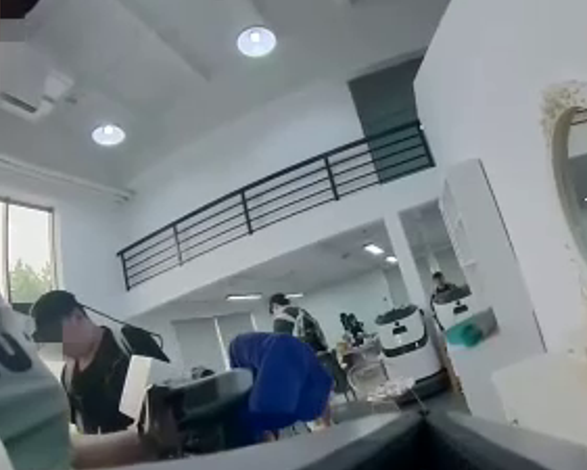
**Which is further into the scene, the spot at 464,118 or the spot at 489,65?**
The spot at 464,118.

**Could you estimate how far the spot at 243,199 is from the camera?**
~5.51 m.

**The spot at 391,3 is how far from the camera?**
~4.64 m.

